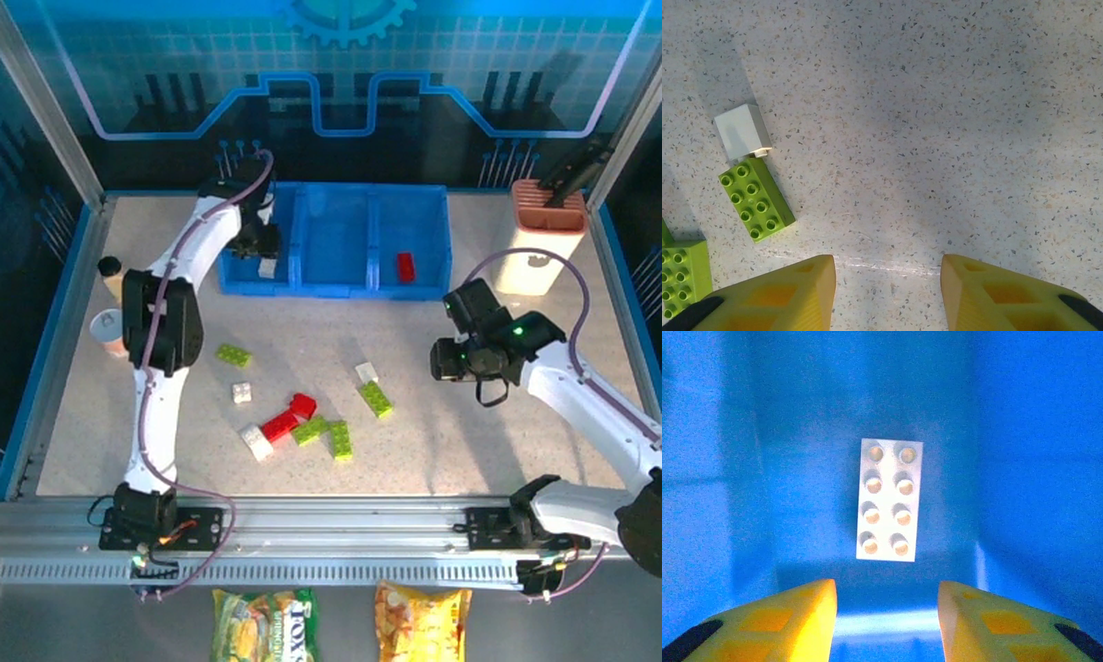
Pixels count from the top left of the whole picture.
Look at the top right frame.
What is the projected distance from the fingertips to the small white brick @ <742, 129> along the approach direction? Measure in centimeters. About 13.9 centimeters
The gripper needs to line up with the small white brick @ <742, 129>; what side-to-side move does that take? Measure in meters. Left 0.115 meters
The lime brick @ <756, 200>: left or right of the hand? Left
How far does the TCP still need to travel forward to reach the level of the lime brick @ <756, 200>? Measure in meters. About 0.113 meters
